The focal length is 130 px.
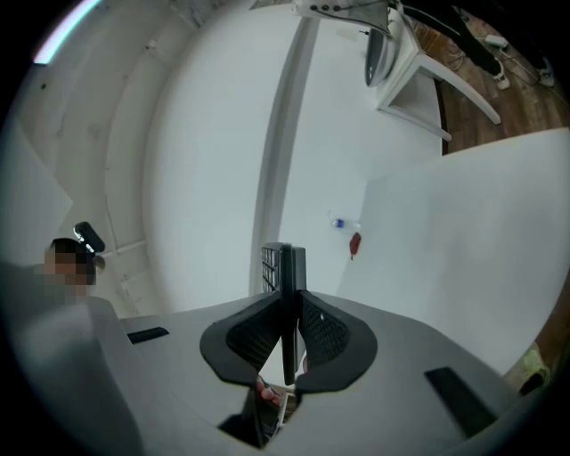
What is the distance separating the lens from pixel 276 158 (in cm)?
83.6

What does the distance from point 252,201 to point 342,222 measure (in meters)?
0.581

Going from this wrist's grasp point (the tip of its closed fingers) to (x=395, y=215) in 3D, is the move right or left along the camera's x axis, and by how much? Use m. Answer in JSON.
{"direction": "right", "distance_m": 0.439}

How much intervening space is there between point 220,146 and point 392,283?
1154 millimetres

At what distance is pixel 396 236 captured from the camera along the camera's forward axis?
42.4 cm

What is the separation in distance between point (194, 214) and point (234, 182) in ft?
1.405

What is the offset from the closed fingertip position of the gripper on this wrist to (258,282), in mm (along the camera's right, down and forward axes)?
(-233, 431, 966)

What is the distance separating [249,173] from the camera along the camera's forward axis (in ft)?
2.493

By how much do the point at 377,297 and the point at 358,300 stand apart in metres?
0.175

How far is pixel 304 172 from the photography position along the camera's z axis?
0.829 meters

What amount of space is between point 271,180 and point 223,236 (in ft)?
1.671

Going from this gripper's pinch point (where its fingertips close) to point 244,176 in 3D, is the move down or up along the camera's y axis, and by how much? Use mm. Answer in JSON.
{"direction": "up", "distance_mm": 350}

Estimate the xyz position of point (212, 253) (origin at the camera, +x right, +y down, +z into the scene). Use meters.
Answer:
(-0.566, 0.211, 0.932)

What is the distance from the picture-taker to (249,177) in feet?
2.510

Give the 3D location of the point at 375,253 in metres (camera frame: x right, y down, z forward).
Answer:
(0.416, 0.131, 0.561)

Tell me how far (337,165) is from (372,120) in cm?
41.2

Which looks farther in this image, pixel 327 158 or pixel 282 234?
pixel 282 234

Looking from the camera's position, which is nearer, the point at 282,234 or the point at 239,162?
the point at 239,162

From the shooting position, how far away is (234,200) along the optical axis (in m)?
0.815

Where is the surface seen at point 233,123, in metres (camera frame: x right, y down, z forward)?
(-0.343, -0.660, 0.711)

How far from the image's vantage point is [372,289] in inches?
19.64

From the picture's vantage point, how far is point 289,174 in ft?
2.779

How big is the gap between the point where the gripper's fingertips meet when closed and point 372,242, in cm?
66.5

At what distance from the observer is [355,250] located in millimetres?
797

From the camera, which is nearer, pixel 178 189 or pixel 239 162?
pixel 239 162
